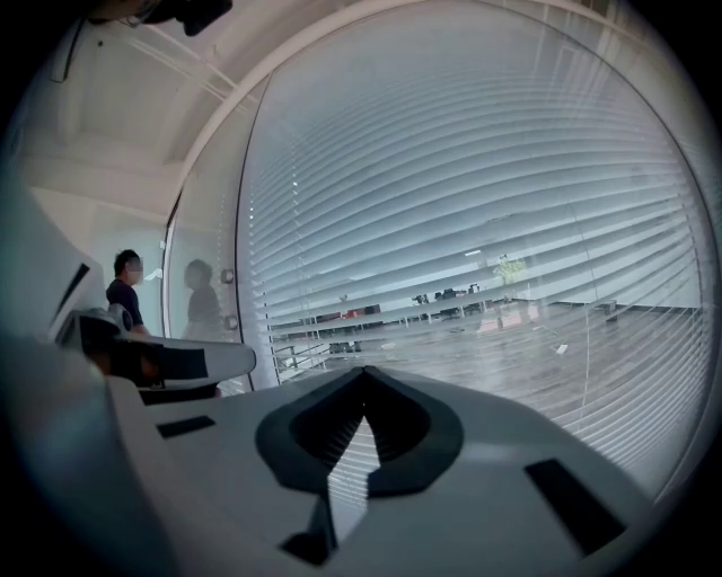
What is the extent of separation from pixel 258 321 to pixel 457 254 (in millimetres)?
364

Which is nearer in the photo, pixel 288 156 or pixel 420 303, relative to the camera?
pixel 420 303

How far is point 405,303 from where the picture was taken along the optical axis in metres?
0.20

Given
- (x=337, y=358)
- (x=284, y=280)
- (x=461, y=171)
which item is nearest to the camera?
(x=461, y=171)

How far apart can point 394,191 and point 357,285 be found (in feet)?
0.45

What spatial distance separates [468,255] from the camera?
169 mm

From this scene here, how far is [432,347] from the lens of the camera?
7.25 inches

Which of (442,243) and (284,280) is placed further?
(284,280)

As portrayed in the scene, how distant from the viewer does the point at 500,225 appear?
15.4 cm

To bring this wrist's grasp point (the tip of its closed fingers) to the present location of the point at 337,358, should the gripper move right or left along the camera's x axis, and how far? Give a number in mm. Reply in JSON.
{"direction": "left", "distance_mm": 28}

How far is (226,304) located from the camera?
316 mm

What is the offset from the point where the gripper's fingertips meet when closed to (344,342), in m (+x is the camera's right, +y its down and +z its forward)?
(-0.017, 0.027, 0.128)

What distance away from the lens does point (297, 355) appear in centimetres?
27.3

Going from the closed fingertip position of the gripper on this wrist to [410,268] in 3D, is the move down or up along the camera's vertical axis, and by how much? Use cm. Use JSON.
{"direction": "up", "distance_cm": 7.3}

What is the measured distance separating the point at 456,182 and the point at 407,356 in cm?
22.3

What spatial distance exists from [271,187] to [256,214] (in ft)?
0.23

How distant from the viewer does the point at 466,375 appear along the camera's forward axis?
163 mm

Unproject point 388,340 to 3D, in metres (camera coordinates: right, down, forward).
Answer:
(0.034, 0.069, 0.206)

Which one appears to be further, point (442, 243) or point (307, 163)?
point (307, 163)

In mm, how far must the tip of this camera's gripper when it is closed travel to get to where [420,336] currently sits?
113

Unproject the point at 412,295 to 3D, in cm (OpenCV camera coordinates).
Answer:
(5.9, 1.2, 19.5)

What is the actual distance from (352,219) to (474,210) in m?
0.16

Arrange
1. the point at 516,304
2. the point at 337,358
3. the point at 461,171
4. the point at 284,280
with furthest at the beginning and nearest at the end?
the point at 284,280 → the point at 337,358 → the point at 461,171 → the point at 516,304

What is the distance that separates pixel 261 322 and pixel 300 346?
113 mm

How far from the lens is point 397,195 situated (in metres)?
0.20

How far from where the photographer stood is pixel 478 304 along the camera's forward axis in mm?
164

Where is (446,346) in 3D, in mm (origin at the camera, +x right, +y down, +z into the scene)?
(97, 69, 177)
